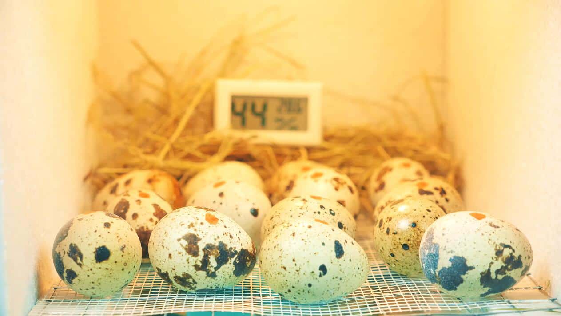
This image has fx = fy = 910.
(1) Planning a pinch grasp on the speckled quail egg at (474, 254): how wide is it? Answer in cm. Number only.
Solution: 2.5
(2) How long is it, the white plastic frame of meter? Answer in cm. Number only.
Solution: 4.6
(3) Seen from the camera, which is farther off, the white plastic frame of meter or the speckled quail egg at (474, 254)?
Solution: white plastic frame of meter
(4) Tell me the distance between the white plastic frame of meter at (270, 110) and the speckled quail egg at (474, 254). Answer in cm. Number only.
Solution: 14.9
